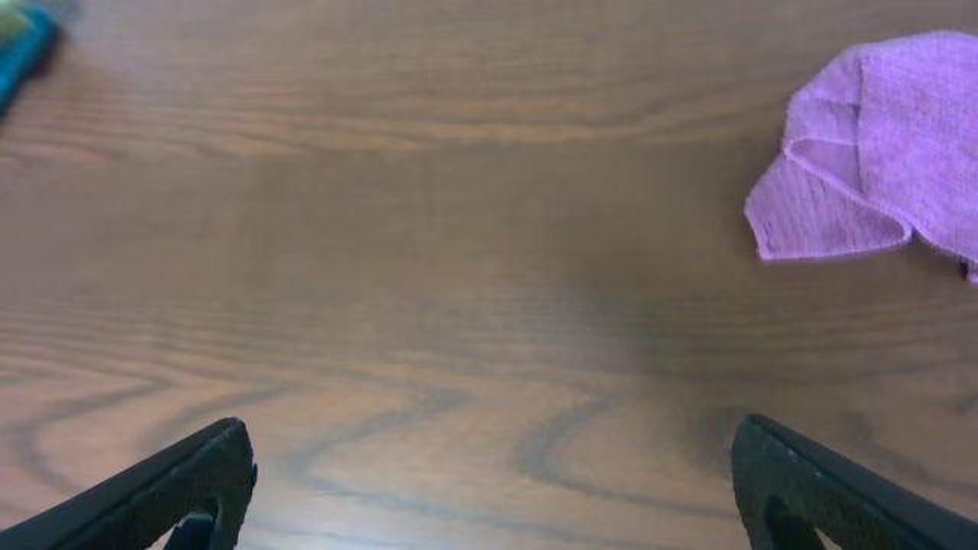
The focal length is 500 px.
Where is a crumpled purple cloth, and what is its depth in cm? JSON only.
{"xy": [902, 153], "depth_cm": 28.8}
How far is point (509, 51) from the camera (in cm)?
39.5
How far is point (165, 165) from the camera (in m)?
0.40
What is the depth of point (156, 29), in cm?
46.5
